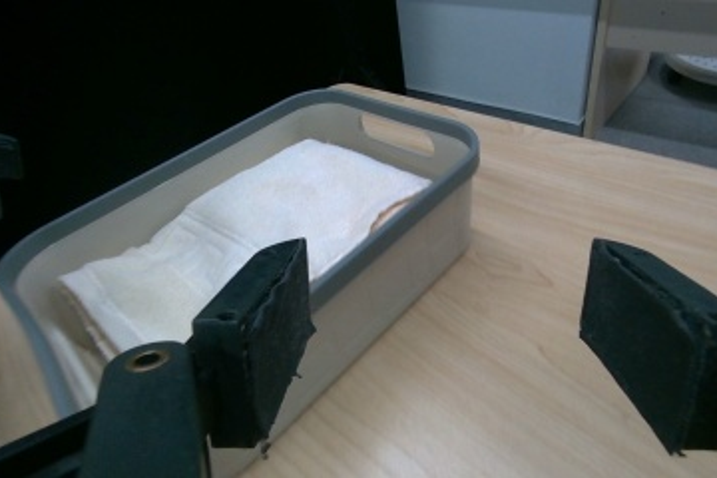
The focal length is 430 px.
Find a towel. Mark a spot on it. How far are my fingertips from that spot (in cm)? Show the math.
Where the fingertips would meet: at (443, 272), depth ≈ 11.2 cm
Towel: at (317, 194), depth ≈ 31.5 cm
Ahead = object depth - fingertip depth = 31.5 - 11.2 = 20.3 cm
Right of the fingertips ≈ -7.5 cm
Down from the fingertips ≈ -4.2 cm
Distance = √(ahead² + right² + down²) = √(20.3² + (-7.5)² + (-4.2)²) = 22.0 cm
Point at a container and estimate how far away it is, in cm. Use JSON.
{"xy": [383, 275], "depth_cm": 24.9}
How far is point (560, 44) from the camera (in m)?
1.268
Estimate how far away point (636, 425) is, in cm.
22.1
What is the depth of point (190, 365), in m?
0.063
